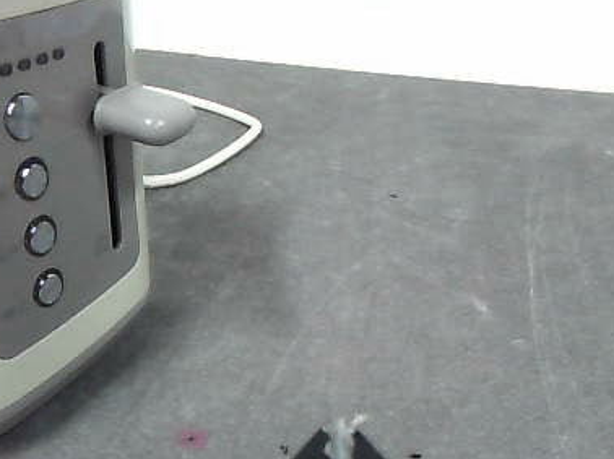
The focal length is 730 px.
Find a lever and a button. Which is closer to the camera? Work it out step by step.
Lever: at (145, 114), depth: about 25.0 cm
Button: at (21, 117), depth: about 22.7 cm
Comparison: 22.7 < 25.0
Closer to the camera: button
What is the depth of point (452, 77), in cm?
74.3
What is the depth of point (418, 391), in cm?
32.9
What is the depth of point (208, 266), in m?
0.40
